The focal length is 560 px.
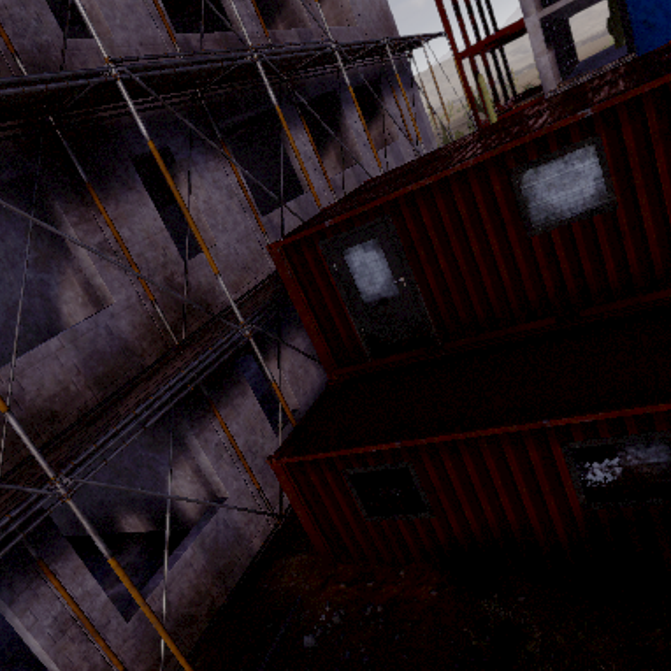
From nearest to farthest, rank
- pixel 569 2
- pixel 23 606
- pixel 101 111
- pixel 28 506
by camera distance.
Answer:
pixel 28 506 < pixel 23 606 < pixel 101 111 < pixel 569 2

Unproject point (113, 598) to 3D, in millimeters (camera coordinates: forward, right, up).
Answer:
(10298, -4402, -5200)

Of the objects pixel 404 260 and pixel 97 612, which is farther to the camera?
pixel 404 260

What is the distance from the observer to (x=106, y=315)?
8744 mm

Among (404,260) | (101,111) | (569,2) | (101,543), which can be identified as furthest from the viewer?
(569,2)

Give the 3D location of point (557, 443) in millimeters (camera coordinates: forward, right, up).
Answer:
(6343, 2435, -1224)

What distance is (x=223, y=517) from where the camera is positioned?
977cm

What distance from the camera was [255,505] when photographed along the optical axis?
1056 centimetres

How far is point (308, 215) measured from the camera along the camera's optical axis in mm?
15037

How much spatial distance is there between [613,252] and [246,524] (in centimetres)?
742

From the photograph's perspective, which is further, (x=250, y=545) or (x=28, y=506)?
(x=250, y=545)

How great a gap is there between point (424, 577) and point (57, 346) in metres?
6.19

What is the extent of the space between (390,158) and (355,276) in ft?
42.7

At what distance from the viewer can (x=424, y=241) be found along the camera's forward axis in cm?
862

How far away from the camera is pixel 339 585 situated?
808cm

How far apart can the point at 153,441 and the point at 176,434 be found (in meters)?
0.71

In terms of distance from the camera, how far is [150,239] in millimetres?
9993

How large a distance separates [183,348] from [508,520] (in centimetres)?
565

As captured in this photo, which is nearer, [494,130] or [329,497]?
[329,497]

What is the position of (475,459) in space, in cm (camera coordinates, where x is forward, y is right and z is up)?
(687, 168, -153)

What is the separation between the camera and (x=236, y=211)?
12390 mm

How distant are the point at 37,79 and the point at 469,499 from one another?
734 centimetres

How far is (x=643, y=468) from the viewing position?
20.0 ft
